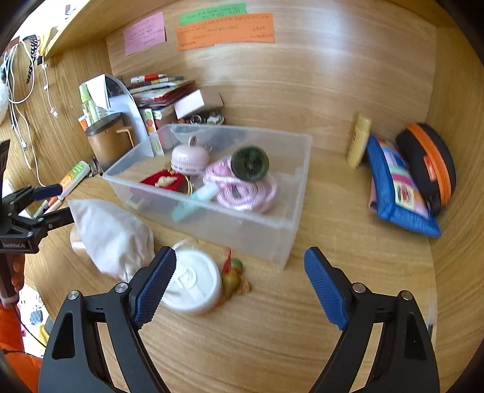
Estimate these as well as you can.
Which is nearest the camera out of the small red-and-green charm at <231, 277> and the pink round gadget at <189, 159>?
small red-and-green charm
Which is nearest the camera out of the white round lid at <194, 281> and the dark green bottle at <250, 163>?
white round lid
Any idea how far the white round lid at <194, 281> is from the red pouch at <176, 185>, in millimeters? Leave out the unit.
154
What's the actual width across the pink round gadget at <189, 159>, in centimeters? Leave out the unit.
5.6
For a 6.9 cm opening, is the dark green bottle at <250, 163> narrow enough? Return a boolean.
true
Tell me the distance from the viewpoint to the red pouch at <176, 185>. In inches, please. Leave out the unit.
10.4
